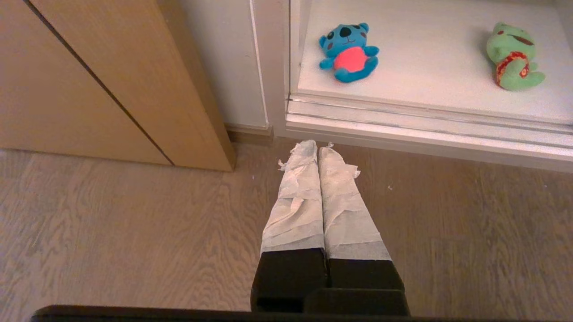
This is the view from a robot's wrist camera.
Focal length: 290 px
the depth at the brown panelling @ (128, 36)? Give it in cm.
Maybe 36.6 cm.
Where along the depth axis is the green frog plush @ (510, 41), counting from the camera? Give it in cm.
74.5 cm, roughly.
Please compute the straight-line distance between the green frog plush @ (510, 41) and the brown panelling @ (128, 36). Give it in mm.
That's roughly 881 mm.
